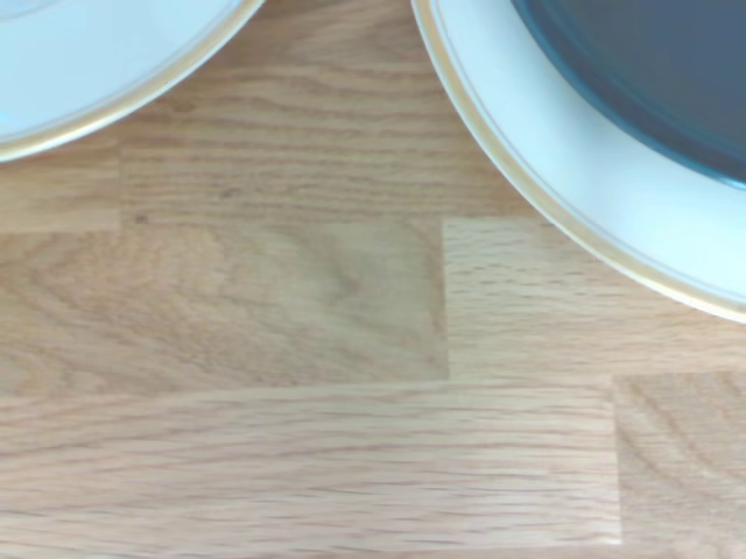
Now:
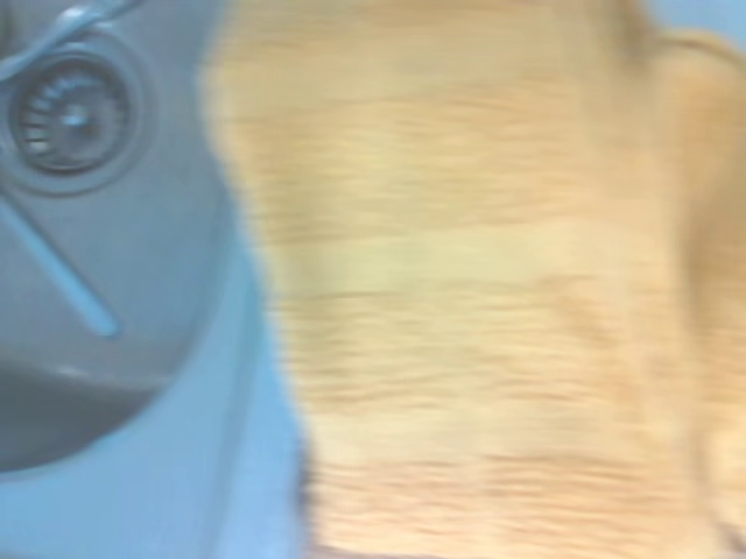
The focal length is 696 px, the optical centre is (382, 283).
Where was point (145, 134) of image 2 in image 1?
out of view
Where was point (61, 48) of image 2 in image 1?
out of view
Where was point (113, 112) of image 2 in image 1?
out of view
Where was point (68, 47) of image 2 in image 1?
out of view
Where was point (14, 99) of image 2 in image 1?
out of view
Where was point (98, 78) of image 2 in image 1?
out of view
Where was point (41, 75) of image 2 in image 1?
out of view
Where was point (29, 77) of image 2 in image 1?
out of view
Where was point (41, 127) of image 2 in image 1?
out of view
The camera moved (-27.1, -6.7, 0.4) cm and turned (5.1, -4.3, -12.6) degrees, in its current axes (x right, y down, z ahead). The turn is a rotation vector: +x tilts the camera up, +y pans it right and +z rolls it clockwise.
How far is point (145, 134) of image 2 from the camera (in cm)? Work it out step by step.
Match in image 1: out of view, so can't triangulate
Estimated depth ~ 49.0 cm
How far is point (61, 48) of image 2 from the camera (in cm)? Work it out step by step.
Match in image 1: out of view, so can't triangulate
Estimated depth ~ 49.3 cm
